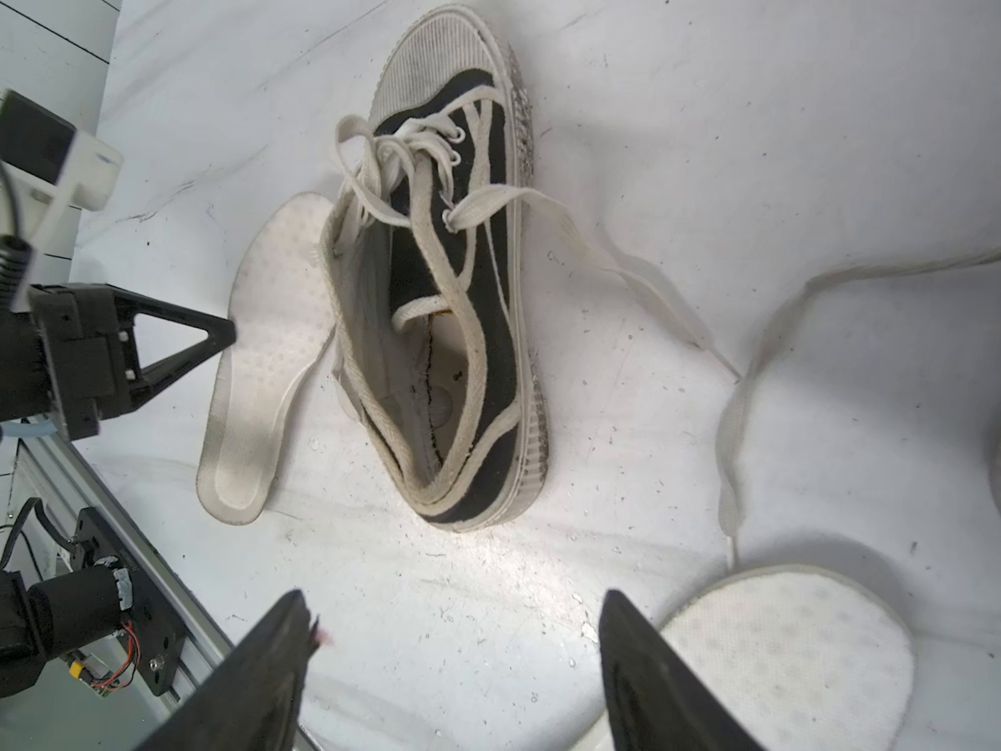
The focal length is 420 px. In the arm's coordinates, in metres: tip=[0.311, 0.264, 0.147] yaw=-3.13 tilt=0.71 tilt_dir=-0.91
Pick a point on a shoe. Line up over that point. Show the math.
Shoe: pixel (421, 243)
Going straight down, the gripper lands at: (575, 504)
Gap right in the image ≈ -0.033 m
Gap up in the image ≈ 0.098 m
Image right, in the arm's axes = (cos(yaw), sin(yaw)) = (cos(-3.13), sin(-3.13)) = (-1.000, -0.012)
Image up, in the arm's axes = (-sin(yaw), cos(yaw)) = (0.012, -1.000)
Move = gap right · image right + gap up · image up = -0.033 · (-1.000, -0.012) + 0.098 · (0.012, -1.000) = (0.034, -0.098) m
Goal = tip + move = (0.311, 0.264) + (0.034, -0.098) = (0.345, 0.166) m
Length of the move = √(0.034² + (-0.098)²) = 0.104 m
Lined up already (within 0.02 m)? 0.104 ≥ 0.02, so no
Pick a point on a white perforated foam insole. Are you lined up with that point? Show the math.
White perforated foam insole: pixel (279, 308)
Going straight down, the gripper lands at: (575, 504)
Gap right in the image ≈ -0.204 m
Gap up in the image ≈ 0.111 m
Image right, in the arm's axes = (cos(yaw), sin(yaw)) = (cos(-3.13), sin(-3.13)) = (-1.000, -0.012)
Image up, in the arm's axes = (-sin(yaw), cos(yaw)) = (0.012, -1.000)
Move = gap right · image right + gap up · image up = -0.204 · (-1.000, -0.012) + 0.111 · (0.012, -1.000) = (0.205, -0.109) m
Goal = tip + move = (0.311, 0.264) + (0.205, -0.109) = (0.516, 0.155) m
Length of the move = √(0.205² + (-0.109)²) = 0.232 m
Lined up (within 0.02 m)? 0.232 ≥ 0.02, so no
